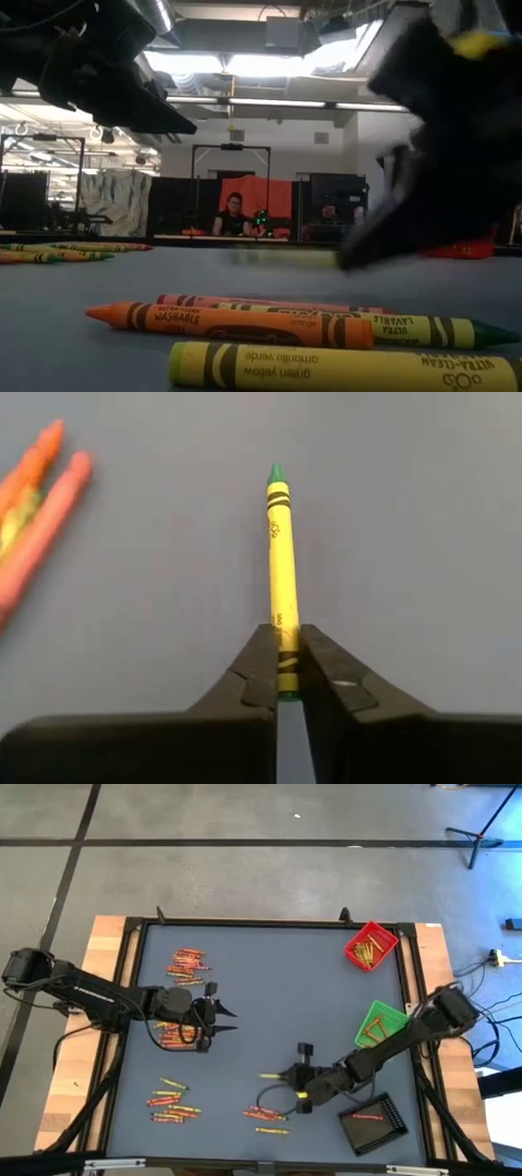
the yellow-green crayon at (283,570) depth estimate = 11.6 centimeters
distance from camera to the spot at (443,555) = 16.6 centimeters
the spot at (354,497) minus the spot at (272,546) depth = 5.5 centimeters
Euclidean distance the spot at (354,497) to the yellow-green crayon at (283,570) = 8.3 centimeters
farther from camera (the spot at (254,512) vs the spot at (471,673)) = The spot at (254,512)
